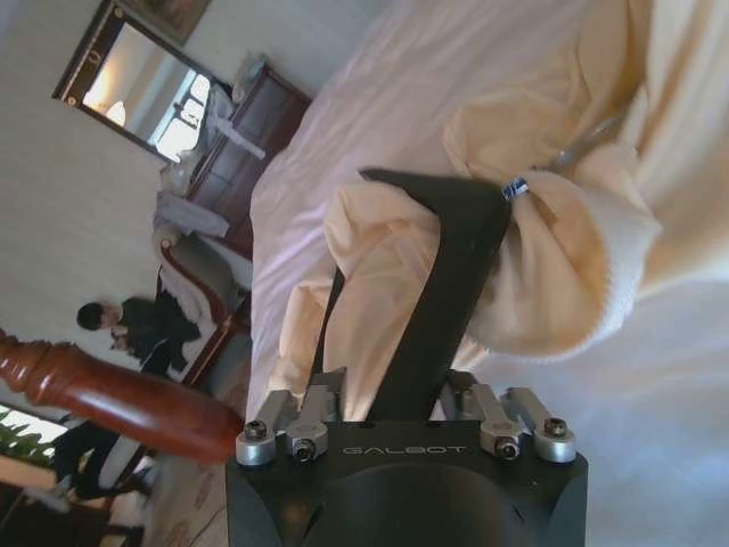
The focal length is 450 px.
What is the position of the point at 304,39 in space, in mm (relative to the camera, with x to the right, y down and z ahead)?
(-450, -1753, 3247)

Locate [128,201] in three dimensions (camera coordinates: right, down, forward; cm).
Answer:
(-178.2, -59.0, 333.5)

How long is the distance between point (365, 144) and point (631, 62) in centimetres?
40.6

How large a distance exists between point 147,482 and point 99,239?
1.917m

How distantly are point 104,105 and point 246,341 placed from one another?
6.278 ft

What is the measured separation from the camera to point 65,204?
3.248 metres

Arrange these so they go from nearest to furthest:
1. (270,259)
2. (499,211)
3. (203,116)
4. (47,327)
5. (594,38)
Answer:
1. (499,211)
2. (594,38)
3. (270,259)
4. (203,116)
5. (47,327)

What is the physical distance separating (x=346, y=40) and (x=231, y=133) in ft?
3.931

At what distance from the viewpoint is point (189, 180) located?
9.730 feet

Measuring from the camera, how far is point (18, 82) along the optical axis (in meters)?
2.949

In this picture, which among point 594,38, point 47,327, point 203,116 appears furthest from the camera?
point 47,327

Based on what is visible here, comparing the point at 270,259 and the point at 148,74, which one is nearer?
the point at 270,259

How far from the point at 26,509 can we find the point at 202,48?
3185mm

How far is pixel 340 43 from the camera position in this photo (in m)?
3.309

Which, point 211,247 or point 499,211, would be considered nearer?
point 499,211

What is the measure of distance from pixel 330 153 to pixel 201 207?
2.382 meters

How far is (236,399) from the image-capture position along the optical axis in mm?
2797

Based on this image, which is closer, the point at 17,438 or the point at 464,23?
the point at 464,23

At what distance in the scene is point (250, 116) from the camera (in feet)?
9.478

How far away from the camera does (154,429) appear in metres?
0.632

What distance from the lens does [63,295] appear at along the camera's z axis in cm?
345.8

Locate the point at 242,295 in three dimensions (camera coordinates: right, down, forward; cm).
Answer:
(-103.6, 13.1, 373.6)

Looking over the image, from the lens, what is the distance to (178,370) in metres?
3.059
